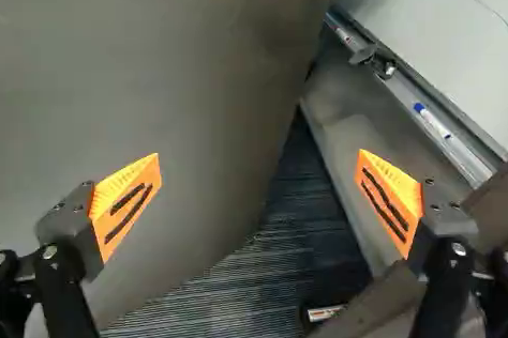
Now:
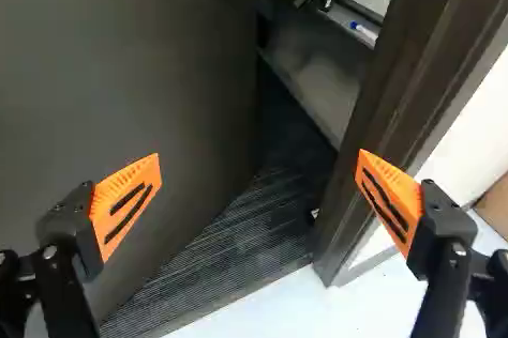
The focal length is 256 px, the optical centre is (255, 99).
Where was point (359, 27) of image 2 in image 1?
[425, 112]
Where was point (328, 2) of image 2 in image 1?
[391, 69]
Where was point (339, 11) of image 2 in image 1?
[402, 83]
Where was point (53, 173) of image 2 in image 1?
[8, 218]
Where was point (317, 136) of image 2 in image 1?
[336, 206]
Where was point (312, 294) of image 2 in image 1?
out of view
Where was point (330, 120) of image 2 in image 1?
[356, 194]
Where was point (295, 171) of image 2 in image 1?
[301, 243]
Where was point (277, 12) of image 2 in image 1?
[325, 56]
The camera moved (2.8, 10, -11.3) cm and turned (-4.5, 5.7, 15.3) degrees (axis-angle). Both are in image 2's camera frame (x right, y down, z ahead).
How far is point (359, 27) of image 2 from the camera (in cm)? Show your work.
Match in image 1: (425, 112)
Lens distortion: small
Corrected for the turn = (425, 112) rotated by (4.5, -5.7, -15.3) degrees = (387, 52)
Disparity in x = 387 - 359 = 28 px
Pixels from centre = 387 - 255 = 132 px
Depth = (focal length * move right - pixels from centre * move ahead) / disparity = (256 * 2.8 - 132 * (-11.3)) / 28 = (716.8 - (-1491.6)) / 28 = 2208.4 / 28 = 78.9 cm
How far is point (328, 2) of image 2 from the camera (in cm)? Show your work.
Match in image 1: (391, 69)
Lens distortion: small
Corrected for the turn = (391, 69) rotated by (4.5, -5.7, -15.3) degrees = (347, 20)
Disparity in x = 347 - 328 = 19 px
Pixels from centre = 347 - 255 = 92 px
Depth = (focal length * move right - pixels from centre * move ahead) / disparity = (256 * 2.8 - 92 * (-11.3)) / 19 = (716.8 - (-1039.6)) / 19 = 1756.4 / 19 = 92.4 cm
